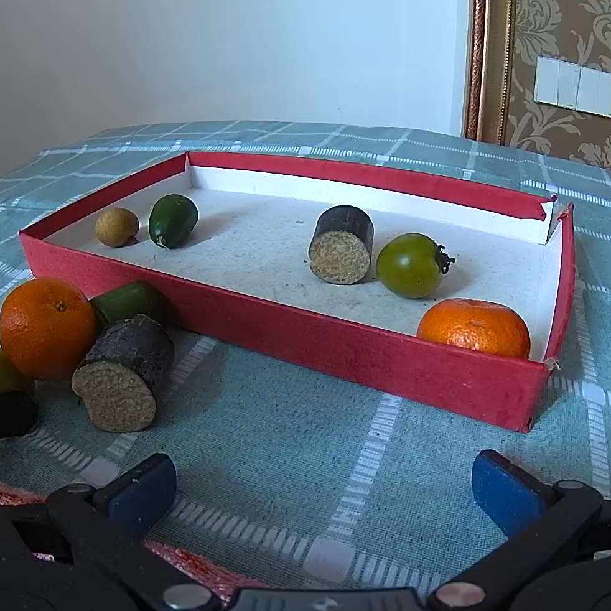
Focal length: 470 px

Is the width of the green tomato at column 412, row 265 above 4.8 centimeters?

no

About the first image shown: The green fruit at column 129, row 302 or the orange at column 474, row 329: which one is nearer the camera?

the orange

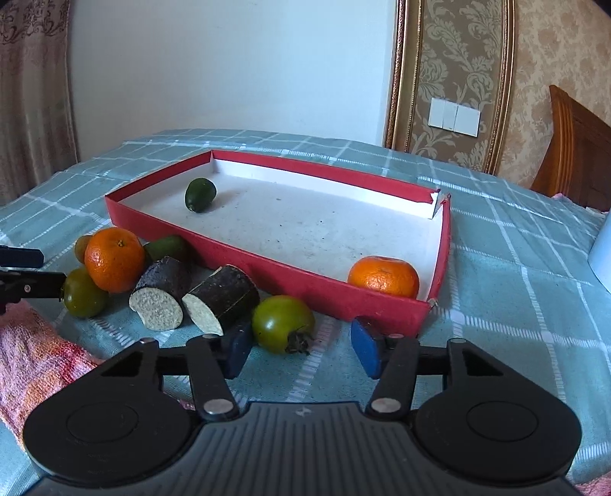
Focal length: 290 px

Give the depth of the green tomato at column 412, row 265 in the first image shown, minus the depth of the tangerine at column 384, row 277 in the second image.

6.3 centimeters

